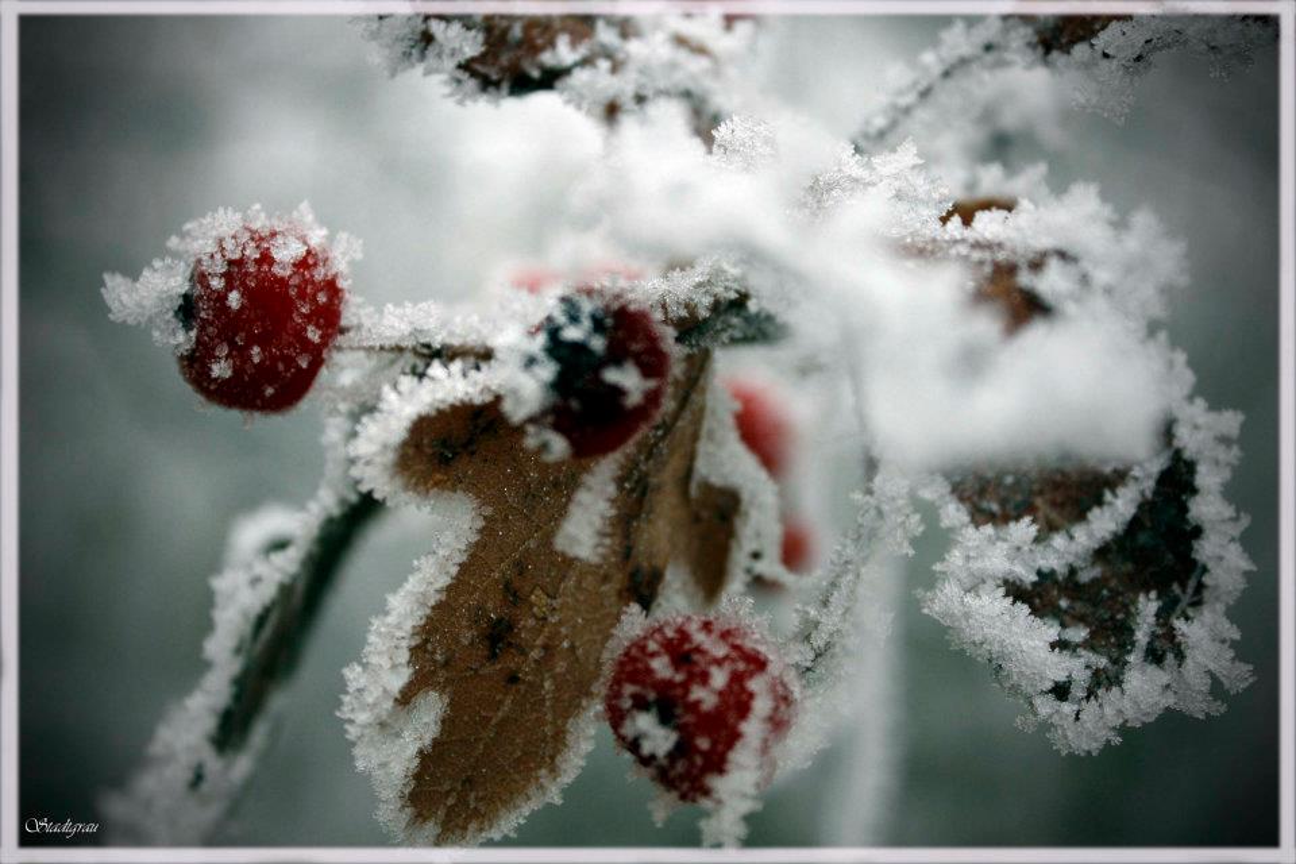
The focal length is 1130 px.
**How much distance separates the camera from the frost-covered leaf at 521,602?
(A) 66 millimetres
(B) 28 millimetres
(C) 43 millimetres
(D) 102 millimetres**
A

